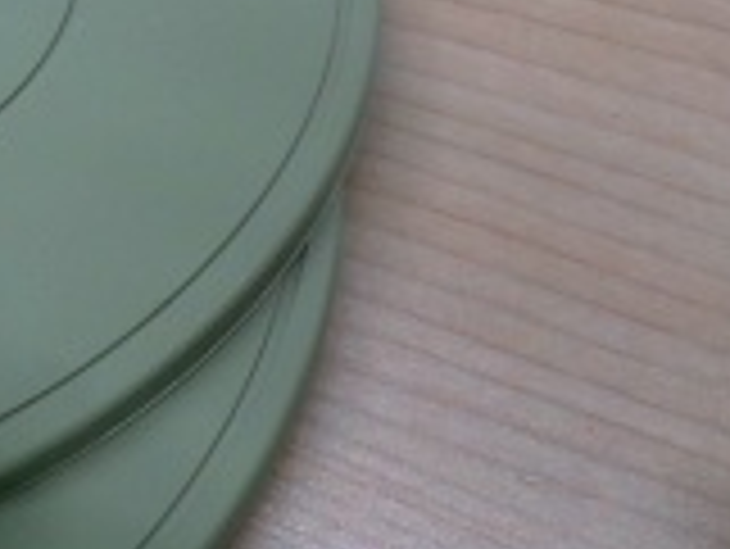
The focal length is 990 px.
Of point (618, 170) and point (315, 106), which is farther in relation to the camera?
point (618, 170)

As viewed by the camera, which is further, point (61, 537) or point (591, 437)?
point (591, 437)

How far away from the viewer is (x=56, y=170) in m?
0.101

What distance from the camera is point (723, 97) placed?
14.2 centimetres

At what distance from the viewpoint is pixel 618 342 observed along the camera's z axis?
0.396 feet

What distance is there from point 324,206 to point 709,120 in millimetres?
63

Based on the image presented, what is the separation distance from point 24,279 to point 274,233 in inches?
0.98

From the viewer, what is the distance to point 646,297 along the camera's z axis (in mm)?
124

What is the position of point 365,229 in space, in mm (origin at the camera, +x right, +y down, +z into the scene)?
(0, -6, 128)

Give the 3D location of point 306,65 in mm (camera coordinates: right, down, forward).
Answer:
(-7, -23, 110)

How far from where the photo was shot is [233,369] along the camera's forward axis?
0.097 m

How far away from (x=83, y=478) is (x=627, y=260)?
73 millimetres

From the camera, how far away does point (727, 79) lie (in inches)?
5.66

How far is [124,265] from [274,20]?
0.119 feet

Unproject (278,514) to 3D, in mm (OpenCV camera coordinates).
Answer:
(-10, 27, 108)

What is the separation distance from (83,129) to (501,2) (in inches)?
2.90

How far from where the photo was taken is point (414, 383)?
4.60 inches

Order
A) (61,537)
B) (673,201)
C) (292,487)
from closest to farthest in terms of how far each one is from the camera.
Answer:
(61,537) < (292,487) < (673,201)

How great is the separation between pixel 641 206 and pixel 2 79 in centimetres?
8.1

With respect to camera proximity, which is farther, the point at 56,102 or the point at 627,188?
the point at 627,188

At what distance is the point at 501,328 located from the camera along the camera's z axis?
12.1cm

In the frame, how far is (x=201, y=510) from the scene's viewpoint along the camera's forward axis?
9.9 cm

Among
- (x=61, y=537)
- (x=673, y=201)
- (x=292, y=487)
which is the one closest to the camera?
(x=61, y=537)
